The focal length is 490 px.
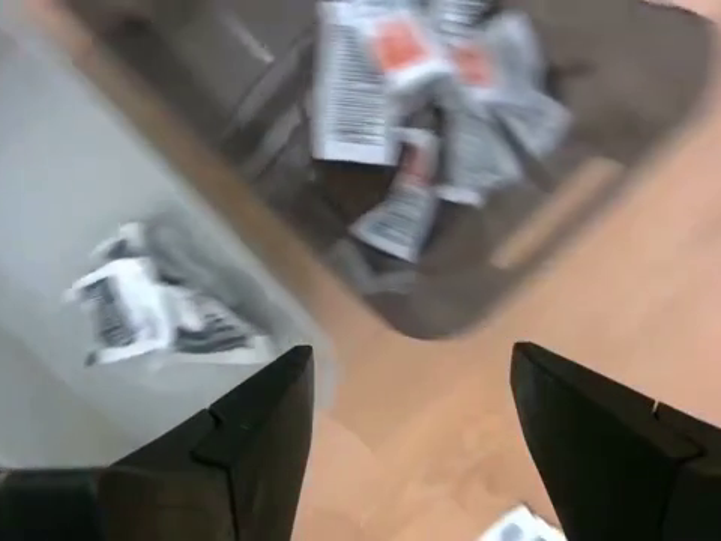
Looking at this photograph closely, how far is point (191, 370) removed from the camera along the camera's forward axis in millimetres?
243

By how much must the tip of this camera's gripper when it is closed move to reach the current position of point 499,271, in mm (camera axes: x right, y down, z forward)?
(40, -20, 68)

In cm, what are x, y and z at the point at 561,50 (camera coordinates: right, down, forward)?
(9.2, -10.1, 22.1)

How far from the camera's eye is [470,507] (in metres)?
0.271

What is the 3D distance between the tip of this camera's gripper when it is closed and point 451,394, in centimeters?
15.7

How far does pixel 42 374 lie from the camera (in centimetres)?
23.7

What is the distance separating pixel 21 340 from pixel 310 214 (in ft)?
0.503

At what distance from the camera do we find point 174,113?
0.217 m

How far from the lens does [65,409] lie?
23.8 cm

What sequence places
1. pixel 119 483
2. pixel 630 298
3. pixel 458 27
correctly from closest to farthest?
pixel 119 483 < pixel 458 27 < pixel 630 298

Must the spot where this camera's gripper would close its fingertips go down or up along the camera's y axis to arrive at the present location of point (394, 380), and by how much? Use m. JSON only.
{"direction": "down", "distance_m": 0.037}

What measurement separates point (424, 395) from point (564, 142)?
142 millimetres

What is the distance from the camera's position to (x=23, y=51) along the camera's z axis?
8.17 inches

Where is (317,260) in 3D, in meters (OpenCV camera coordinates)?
(-0.021, -0.005, 0.235)

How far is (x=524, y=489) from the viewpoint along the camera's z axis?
27.1cm

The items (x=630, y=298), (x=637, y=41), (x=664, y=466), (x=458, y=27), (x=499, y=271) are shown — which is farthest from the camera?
(x=630, y=298)

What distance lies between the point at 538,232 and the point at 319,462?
0.545 feet

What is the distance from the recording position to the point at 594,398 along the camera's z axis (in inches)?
2.96

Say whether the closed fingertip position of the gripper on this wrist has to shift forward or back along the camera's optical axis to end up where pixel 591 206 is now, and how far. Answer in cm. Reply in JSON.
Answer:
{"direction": "forward", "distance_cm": 5.2}

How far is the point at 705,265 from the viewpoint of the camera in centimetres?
24.8

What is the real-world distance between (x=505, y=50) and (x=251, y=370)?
190mm

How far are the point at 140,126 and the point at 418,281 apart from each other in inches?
5.78

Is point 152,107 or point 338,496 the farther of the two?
point 338,496

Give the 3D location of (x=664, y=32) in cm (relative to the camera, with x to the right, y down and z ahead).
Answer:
(14.0, -11.0, 22.1)

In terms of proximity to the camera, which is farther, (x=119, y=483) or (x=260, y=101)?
(x=260, y=101)

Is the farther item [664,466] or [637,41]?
[637,41]

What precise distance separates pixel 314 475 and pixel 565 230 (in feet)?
0.605
